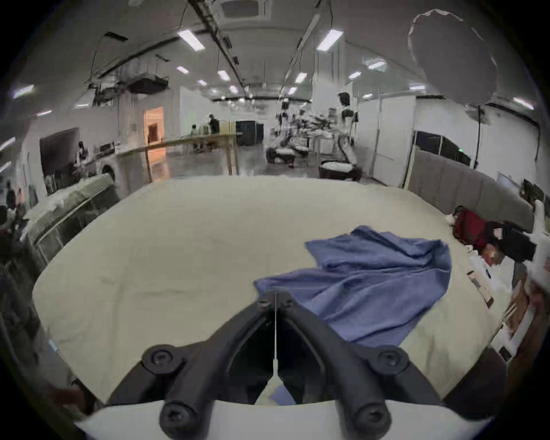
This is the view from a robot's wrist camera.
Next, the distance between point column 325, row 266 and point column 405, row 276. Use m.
0.215 m
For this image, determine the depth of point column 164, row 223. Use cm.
48.3 cm
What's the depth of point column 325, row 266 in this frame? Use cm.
34.5 cm
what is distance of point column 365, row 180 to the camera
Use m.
2.854 m
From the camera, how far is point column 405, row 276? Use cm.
30.1 cm
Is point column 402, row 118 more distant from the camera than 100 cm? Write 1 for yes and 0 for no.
1
